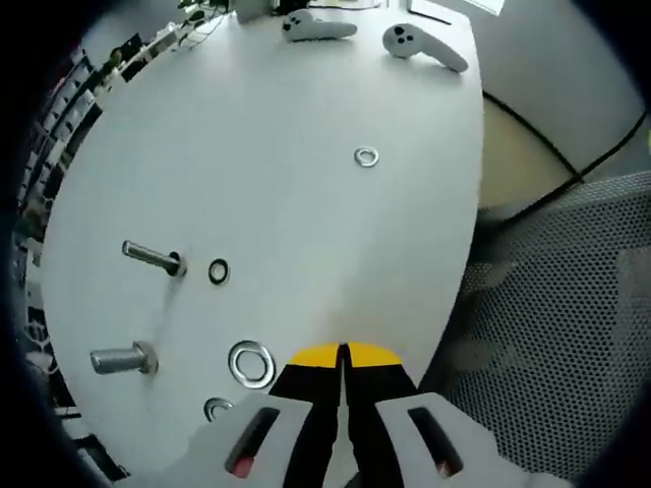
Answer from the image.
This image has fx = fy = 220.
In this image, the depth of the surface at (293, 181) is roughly 0.159m.
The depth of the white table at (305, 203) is 0.154m.
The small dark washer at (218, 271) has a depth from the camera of 0.142m.
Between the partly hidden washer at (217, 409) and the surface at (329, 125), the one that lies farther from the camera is the surface at (329, 125).
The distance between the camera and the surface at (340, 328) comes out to 0.133m.
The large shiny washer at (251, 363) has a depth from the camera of 0.126m.
